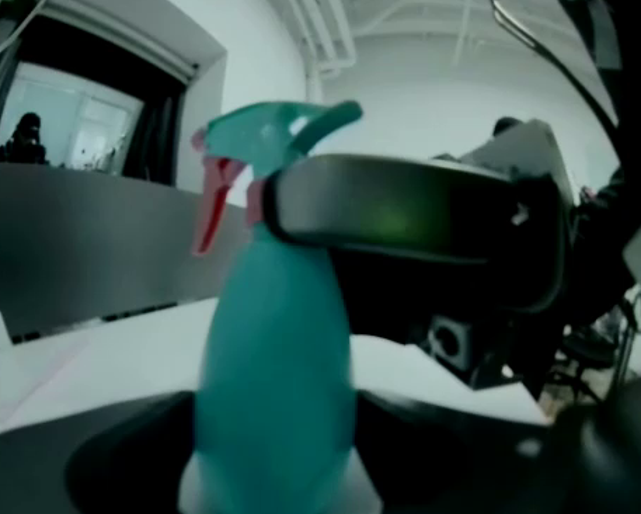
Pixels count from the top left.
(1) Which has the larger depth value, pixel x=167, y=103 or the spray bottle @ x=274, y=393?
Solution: Pixel x=167, y=103 is the farther one.
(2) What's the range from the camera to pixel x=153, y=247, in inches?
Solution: Somewhere near 12.2 inches.
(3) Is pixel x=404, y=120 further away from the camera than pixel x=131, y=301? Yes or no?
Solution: Yes
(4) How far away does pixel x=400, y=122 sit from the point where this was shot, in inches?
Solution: Roughly 71.8 inches from the viewpoint.
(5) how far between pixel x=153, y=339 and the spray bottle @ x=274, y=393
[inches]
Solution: I get 11.0 inches.
